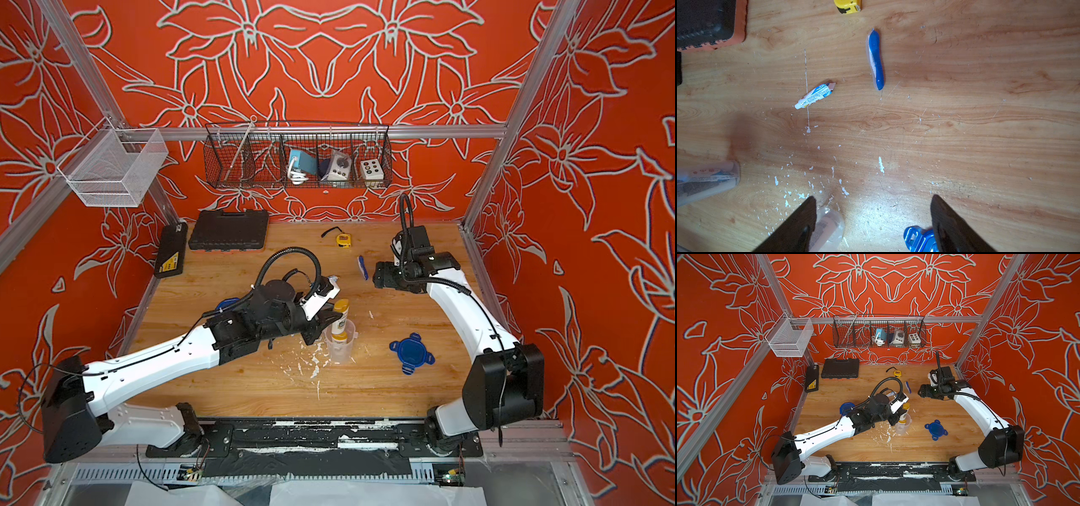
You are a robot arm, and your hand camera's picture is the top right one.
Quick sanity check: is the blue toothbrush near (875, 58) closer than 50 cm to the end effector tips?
Yes.

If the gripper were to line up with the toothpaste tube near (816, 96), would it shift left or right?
Left.

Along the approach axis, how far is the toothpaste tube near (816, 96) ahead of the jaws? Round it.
22 cm.

